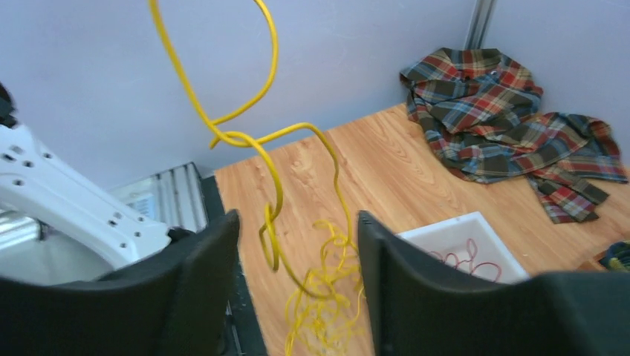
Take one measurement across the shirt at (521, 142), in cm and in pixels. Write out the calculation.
Actual size ≈ 45.3 cm
Endpoints: (410, 66), (604, 200)
Size in the image = √((604 - 410)² + (200 - 66)²) = 236 px
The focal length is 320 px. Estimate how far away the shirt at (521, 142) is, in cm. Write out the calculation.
Depth = focal length · actual size / size in the image = 320 · 45.3 / 236 = 61.4 cm
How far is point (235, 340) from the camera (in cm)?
45.5
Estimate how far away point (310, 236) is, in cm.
55.1
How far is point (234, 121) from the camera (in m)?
0.680
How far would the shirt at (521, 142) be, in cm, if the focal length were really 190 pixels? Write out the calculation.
Depth = focal length · actual size / size in the image = 190 · 45.3 / 236 = 36.5 cm
